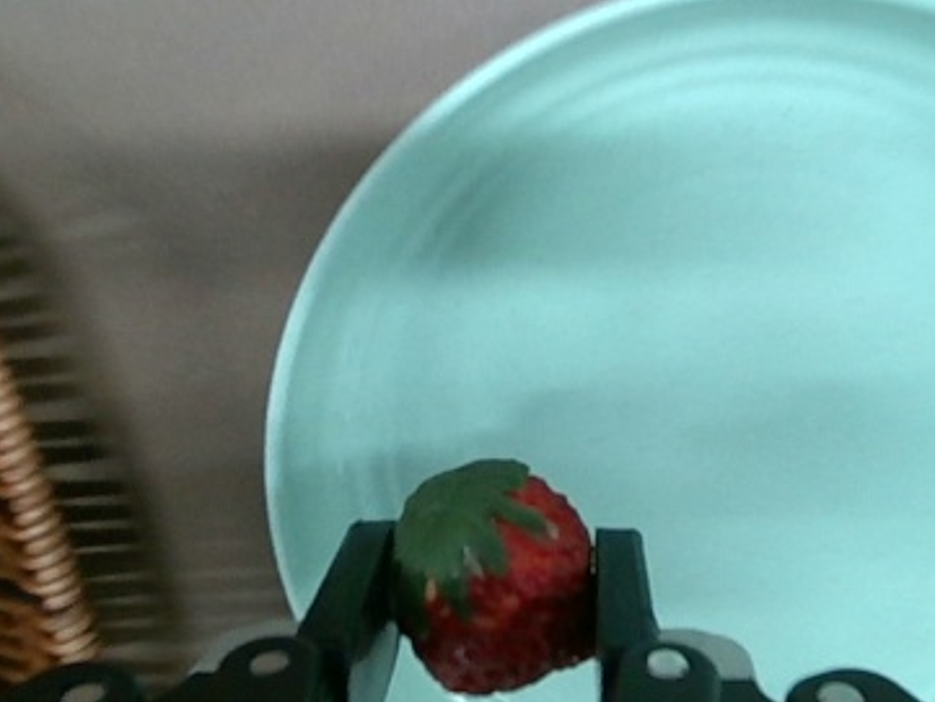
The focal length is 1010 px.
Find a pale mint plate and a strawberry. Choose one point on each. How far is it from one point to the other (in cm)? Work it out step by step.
Pale mint plate: pixel (861, 304), depth ≈ 21.2 cm
Strawberry: pixel (490, 545), depth ≈ 14.0 cm
Offset across the image ≈ 7.8 cm
Depth offset = 21.2 - 14.0 = 7.2 cm
Distance = sqrt(offset across the image^2 + depth offset^2) = sqrt(7.8^2 + 7.2^2) = 10.6 cm
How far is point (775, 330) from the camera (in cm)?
21.4
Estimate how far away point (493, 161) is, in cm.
19.8
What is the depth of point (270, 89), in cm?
20.8
